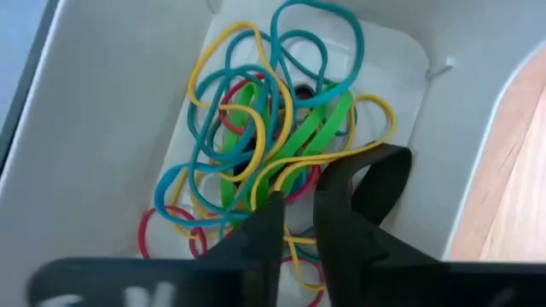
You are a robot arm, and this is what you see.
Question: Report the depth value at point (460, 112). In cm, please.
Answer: 10.7 cm, roughly.

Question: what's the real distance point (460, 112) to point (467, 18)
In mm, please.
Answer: ~40 mm

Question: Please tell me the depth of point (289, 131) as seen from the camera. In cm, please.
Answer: Around 11.6 cm.

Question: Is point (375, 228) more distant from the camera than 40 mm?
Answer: yes

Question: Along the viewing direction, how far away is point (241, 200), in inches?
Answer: Roughly 4.9 in.

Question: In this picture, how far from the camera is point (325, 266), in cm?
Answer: 9.0 cm from the camera.

